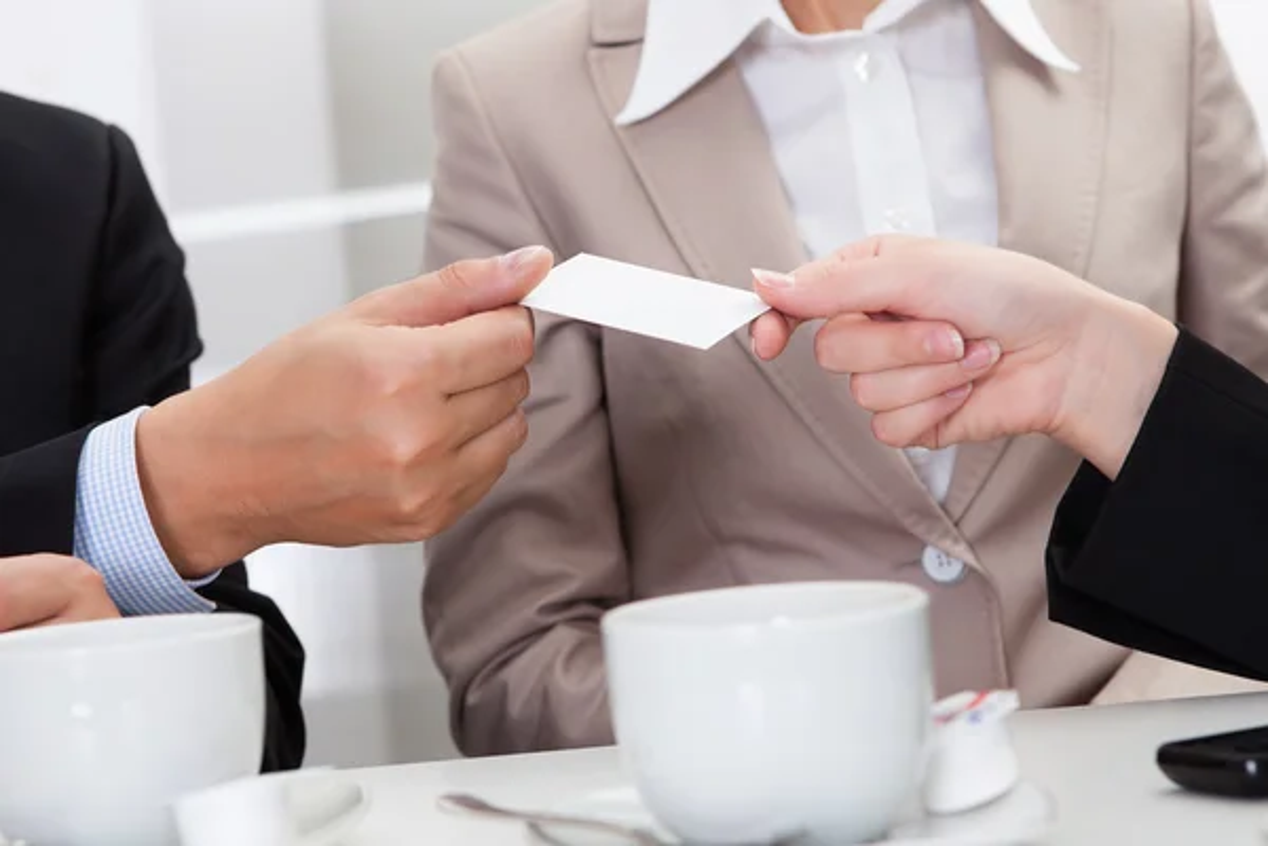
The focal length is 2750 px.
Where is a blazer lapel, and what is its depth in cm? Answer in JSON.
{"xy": [742, 237], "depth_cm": 125.4}
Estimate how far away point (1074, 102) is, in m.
1.294
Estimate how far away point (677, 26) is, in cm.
129.1
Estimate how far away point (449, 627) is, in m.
1.266
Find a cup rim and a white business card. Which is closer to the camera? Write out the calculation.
Cup rim: pixel (816, 622), depth ≈ 75.2 cm
White business card: pixel (645, 301), depth ≈ 100.0 cm
Compare the depths: 75.2 < 100.0
Closer to the camera: cup rim
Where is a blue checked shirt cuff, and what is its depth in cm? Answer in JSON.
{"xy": [125, 527], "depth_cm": 106.0}
